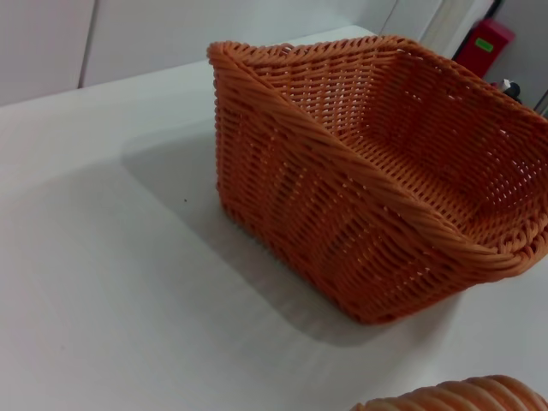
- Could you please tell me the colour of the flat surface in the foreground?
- White or off-white
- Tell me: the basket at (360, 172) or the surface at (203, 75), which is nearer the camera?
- the basket at (360, 172)
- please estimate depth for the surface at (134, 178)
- around 32.3 cm
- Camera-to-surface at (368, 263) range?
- around 25.6 cm
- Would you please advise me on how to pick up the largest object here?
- Grip the basket firmly by its thick woven rim and lift it gently, without crushing the sides.
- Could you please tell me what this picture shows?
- An empty orange-brown wicker basket stands on a white surface, with a ridged, tan-orange object partly visible at the bottom right edge.
